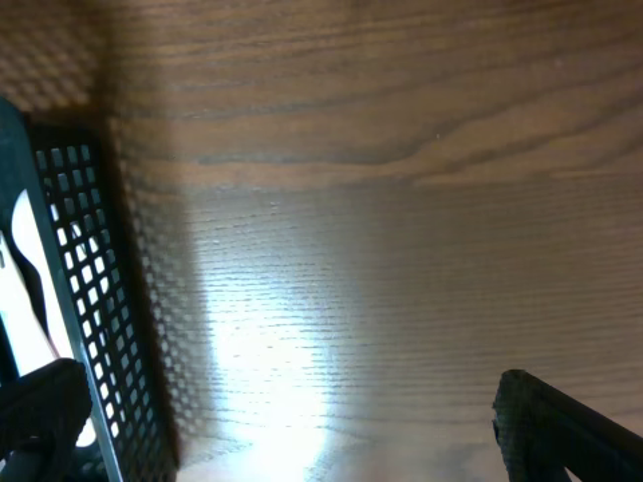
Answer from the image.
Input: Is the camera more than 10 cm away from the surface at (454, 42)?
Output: Yep
